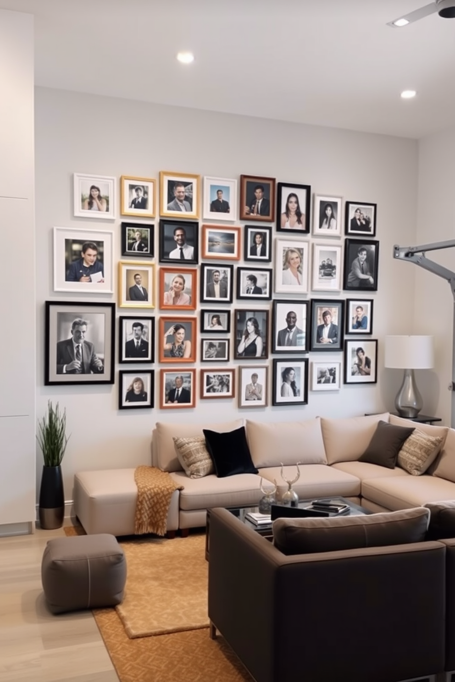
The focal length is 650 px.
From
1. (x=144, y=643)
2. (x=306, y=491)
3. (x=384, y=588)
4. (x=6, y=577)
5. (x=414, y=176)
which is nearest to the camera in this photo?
(x=384, y=588)

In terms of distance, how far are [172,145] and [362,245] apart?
201 centimetres

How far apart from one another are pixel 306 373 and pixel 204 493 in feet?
5.72

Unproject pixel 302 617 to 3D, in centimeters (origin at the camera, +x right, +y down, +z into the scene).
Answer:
(28, 104, 246)

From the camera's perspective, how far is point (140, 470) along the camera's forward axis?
510 cm

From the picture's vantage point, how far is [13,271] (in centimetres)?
438

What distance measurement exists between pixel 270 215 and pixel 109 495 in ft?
9.15

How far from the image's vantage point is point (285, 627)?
2438 millimetres

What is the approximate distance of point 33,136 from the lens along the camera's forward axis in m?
4.35

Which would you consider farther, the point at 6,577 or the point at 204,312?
the point at 204,312

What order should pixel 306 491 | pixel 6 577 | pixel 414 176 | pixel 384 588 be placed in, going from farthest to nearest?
pixel 414 176
pixel 306 491
pixel 6 577
pixel 384 588

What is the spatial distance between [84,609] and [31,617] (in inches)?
11.0

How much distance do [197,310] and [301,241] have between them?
1.16 m

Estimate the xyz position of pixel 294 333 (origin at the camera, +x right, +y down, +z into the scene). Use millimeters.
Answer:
(605, -69, 5910)

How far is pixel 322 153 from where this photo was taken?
5.96m

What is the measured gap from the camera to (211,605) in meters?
3.14

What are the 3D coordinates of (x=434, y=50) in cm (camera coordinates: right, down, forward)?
(136, -191, 429)

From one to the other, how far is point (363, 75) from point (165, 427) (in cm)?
303

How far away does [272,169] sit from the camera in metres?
5.77

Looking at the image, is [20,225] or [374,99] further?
[374,99]

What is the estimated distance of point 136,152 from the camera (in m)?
5.32

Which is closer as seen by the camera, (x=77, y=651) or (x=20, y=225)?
(x=77, y=651)

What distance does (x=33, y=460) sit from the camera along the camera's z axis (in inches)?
179
